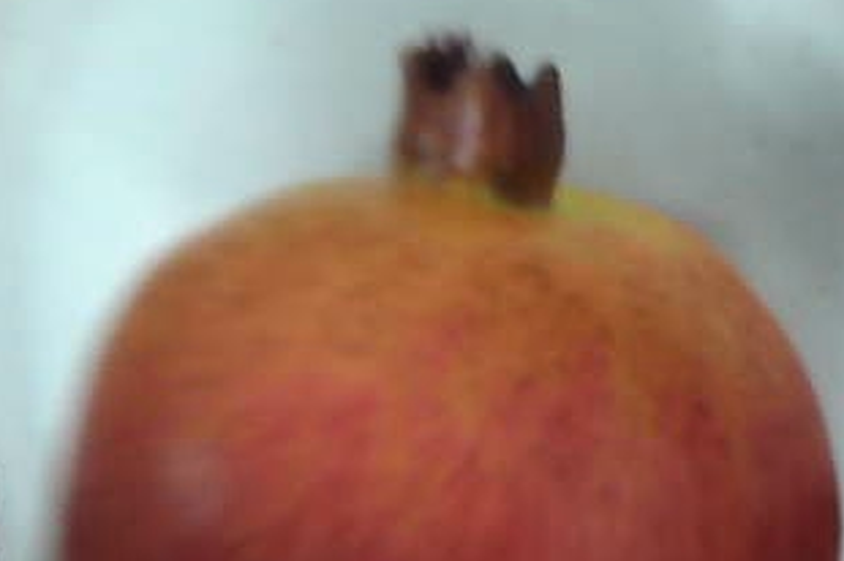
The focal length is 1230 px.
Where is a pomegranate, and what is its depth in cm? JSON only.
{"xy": [453, 513], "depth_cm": 9.0}
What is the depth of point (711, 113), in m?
0.146
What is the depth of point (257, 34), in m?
0.161
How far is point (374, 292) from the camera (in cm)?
9.8
